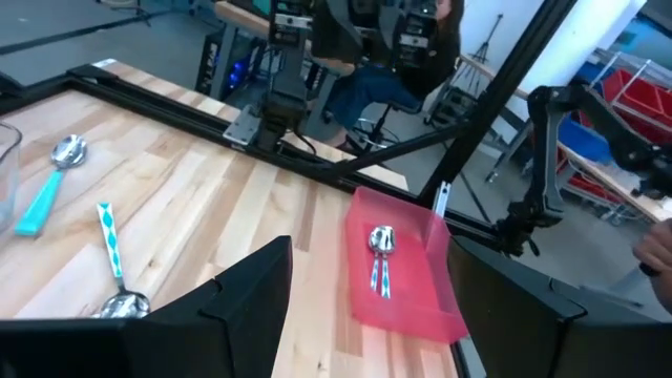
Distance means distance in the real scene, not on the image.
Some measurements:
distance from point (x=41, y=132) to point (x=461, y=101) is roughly 514.2 cm
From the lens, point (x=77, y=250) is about 37.8 cm away.
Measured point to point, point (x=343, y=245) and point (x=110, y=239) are 33.4 cm apart.
